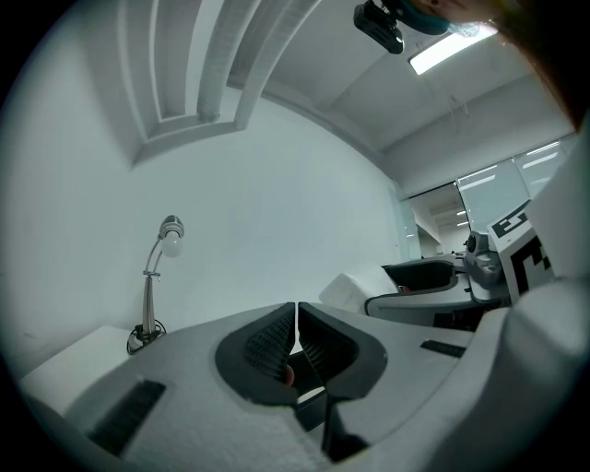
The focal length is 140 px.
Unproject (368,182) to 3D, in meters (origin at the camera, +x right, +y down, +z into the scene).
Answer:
(0.806, -0.583, 1.394)

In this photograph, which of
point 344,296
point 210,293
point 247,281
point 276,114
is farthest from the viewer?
point 276,114

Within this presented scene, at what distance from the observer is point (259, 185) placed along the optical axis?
0.711m

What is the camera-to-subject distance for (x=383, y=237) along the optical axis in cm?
132.0

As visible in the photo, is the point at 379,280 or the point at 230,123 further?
the point at 230,123

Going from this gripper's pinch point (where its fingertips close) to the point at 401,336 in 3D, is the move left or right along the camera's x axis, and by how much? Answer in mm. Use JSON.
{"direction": "right", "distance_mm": 43}

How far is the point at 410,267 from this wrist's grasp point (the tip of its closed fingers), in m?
0.153

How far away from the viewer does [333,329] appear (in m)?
0.066

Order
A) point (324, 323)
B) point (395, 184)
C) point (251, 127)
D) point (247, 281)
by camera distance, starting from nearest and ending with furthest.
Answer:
point (324, 323), point (247, 281), point (251, 127), point (395, 184)

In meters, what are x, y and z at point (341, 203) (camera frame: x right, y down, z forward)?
(0.356, -0.250, 1.040)

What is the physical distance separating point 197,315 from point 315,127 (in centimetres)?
163.6

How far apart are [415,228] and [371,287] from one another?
2.686 meters

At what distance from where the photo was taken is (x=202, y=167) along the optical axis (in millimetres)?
570

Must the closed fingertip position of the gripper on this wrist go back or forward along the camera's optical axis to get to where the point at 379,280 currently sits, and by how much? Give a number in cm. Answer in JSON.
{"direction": "forward", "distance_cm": 3.9}

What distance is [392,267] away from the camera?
0.554 feet

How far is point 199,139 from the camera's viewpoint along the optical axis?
22.76 inches

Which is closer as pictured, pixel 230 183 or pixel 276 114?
pixel 230 183

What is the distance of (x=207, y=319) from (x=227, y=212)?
472 millimetres

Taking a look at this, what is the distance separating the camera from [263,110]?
2.800ft

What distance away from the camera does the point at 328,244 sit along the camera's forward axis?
0.875 metres

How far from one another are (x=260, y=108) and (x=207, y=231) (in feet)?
3.372

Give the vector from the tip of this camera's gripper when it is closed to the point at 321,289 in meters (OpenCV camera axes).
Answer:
(0.141, 0.262, 0.667)

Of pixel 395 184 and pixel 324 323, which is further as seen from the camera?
pixel 395 184

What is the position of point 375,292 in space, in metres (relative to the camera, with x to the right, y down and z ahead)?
(0.084, 0.061, 0.130)

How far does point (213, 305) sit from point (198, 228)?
33.0cm

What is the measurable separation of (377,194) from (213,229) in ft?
5.422

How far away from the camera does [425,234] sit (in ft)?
12.396
